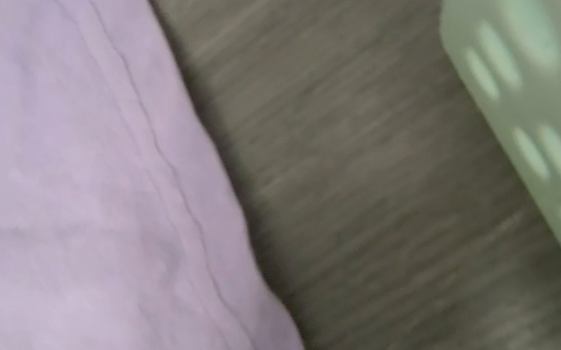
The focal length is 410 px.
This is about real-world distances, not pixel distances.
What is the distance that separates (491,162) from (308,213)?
0.140 ft

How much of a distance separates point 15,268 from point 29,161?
0.090ft

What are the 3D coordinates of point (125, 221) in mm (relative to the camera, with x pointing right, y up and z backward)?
(-38, -11, -111)

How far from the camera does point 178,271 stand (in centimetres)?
10.8

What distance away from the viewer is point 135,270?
111mm

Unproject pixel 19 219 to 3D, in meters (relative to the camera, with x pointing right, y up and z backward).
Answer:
(-0.066, -0.011, -0.120)

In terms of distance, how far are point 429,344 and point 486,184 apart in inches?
1.45

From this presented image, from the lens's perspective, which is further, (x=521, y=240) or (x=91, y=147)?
(x=91, y=147)

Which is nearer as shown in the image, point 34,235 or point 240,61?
point 240,61

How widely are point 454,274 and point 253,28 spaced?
0.070 m

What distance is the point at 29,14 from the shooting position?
115 mm

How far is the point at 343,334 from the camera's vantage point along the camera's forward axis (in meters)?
0.096

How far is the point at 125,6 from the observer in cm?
10.7

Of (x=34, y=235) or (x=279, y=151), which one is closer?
(x=279, y=151)

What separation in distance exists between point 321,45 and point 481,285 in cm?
6.2

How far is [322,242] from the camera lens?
96 mm

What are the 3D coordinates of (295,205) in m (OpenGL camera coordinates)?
(0.004, -0.007, -0.097)

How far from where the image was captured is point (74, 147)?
11.4cm

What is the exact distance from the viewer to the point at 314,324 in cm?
9.8

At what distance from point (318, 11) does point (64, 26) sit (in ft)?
0.211

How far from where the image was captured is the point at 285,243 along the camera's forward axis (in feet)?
0.324
